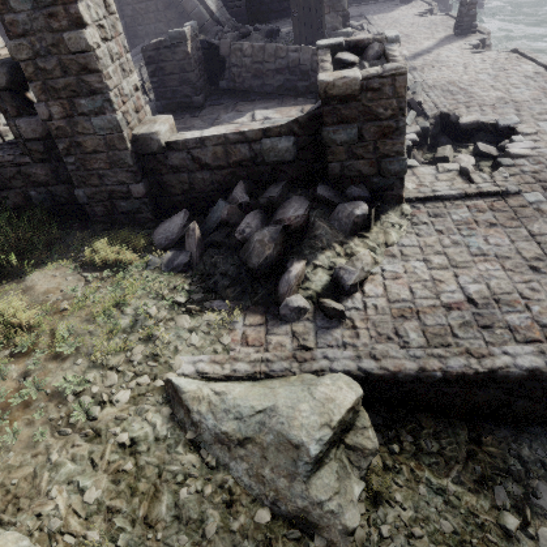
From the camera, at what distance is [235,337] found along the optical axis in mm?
5735

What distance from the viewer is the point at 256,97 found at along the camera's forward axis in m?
11.6

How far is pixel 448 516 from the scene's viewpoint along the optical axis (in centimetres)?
451

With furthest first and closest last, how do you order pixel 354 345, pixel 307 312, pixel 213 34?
pixel 213 34 → pixel 307 312 → pixel 354 345

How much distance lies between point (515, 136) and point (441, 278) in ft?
16.6

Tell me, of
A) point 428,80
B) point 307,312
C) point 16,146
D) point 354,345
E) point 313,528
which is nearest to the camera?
point 313,528

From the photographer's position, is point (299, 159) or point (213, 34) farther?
point (213, 34)

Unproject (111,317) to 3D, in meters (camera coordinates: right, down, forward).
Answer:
(-2.32, 0.60, 6.01)

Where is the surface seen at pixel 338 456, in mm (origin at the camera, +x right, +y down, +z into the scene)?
(640, 1782, 4441)

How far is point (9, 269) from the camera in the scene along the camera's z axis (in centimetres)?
665

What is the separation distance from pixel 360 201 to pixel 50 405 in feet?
16.6

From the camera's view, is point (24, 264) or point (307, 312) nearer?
point (307, 312)

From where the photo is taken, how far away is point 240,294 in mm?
6246

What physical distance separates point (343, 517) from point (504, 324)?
3006 mm

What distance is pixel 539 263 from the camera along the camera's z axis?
6.06 m

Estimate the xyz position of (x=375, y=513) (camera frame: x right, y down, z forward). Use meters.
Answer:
(0.97, 2.26, 4.35)

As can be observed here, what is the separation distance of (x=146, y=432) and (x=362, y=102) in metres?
5.42

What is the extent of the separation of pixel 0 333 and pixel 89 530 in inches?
115

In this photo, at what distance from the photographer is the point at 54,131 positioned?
271 inches

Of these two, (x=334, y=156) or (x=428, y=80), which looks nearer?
(x=334, y=156)

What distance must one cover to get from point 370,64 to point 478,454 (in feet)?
18.6

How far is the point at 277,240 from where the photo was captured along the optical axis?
619 centimetres

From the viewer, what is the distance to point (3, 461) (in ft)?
14.5
